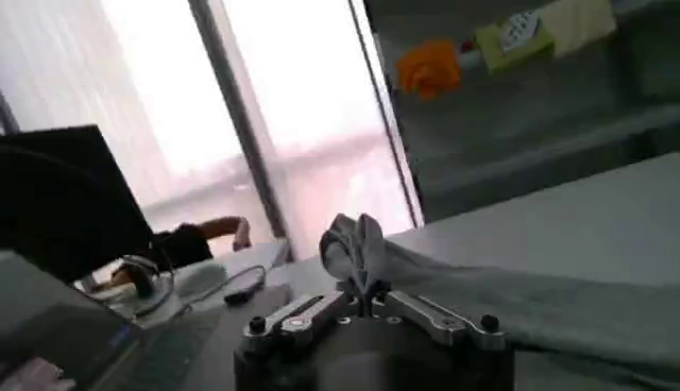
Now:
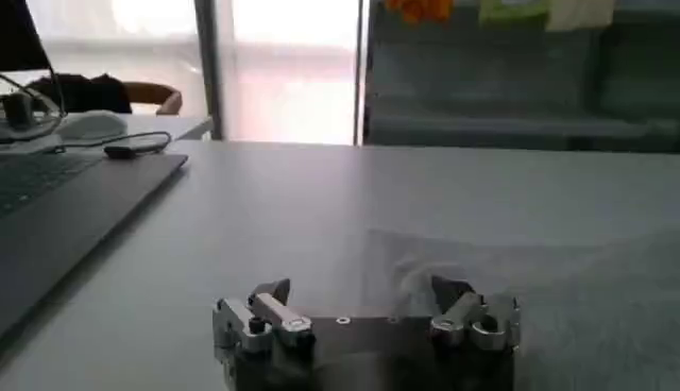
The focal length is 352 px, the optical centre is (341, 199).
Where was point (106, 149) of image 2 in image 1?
[226, 298]
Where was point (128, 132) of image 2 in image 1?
[228, 274]
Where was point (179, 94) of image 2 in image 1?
[245, 221]
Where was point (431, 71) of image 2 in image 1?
[460, 125]
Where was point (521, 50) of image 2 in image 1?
[537, 77]
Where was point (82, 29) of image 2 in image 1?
[158, 192]
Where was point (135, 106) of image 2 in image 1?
[212, 243]
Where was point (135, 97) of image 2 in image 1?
[210, 233]
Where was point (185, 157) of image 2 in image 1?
[287, 287]
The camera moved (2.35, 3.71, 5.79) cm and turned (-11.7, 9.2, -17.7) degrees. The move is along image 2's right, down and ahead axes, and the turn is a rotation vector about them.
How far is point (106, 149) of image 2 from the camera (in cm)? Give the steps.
In image 1: (226, 298)
Lens distortion: small
With the camera's turn undone = (226, 298) rotated by (11.7, -9.2, 17.7) degrees = (149, 179)
Shift in x = 149 − 106 = 43 px
Pixels from centre = 149 − 341 = -192 px
Depth = (focal length × move right − pixels from centre × move ahead) / shift = (352 × 2.35 − (-192) × 5.79) / 43 = (827.2 − (-1111.68)) / 43 = 1938.88 / 43 = 45.1 cm
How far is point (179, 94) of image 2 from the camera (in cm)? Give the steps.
In image 1: (245, 221)
Lens distortion: small
With the camera's turn undone = (245, 221) rotated by (11.7, -9.2, 17.7) degrees = (189, 107)
Shift in y = 107 − 94 = 13 px
Pixels from centre = 107 − 199 = -92 px
Depth = (focal length × move down − pixels from centre × move ahead) / shift = (352 × 3.71 − (-92) × 5.79) / 13 = (1305.92 − (-532.68)) / 13 = 1838.6 / 13 = 141.4 cm
